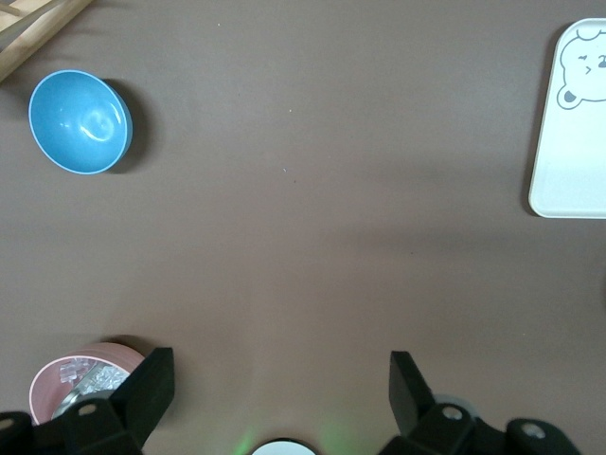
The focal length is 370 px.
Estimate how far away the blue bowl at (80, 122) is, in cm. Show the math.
Actual span ≈ 13.1 cm
Edge pixels: (46, 154), (111, 89)
Span in pixels = √((111 − 46)² + (154 − 89)²) = 92 px
Distance = focal length × actual span / span in pixels = 370 × 13.1 / 92 = 52.7 cm
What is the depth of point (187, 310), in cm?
62.3
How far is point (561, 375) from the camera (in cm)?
63.4
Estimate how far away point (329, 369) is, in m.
0.644
